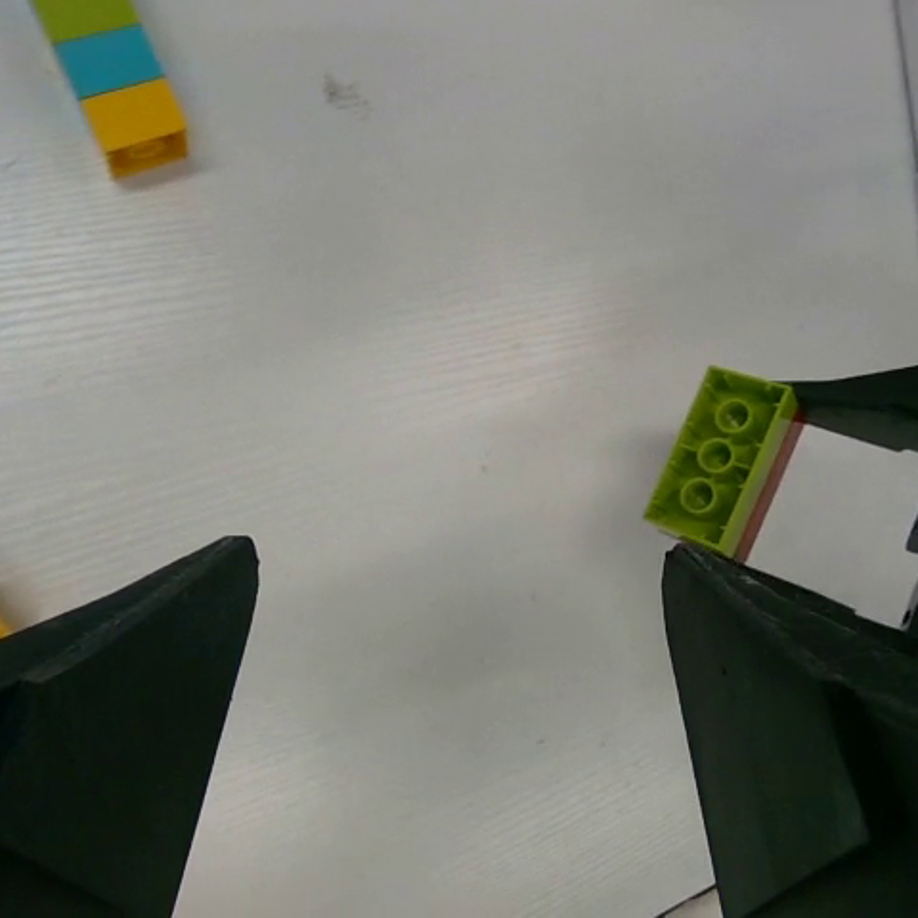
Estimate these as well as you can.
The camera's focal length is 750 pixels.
- gripper pushed 5 cm where it points... still short of the lime green brick at 739,421?
1: No
2: Yes
- 2
- can u tell if the lime green brick at 739,421 is left or right of gripper
1: right
2: left
- 1
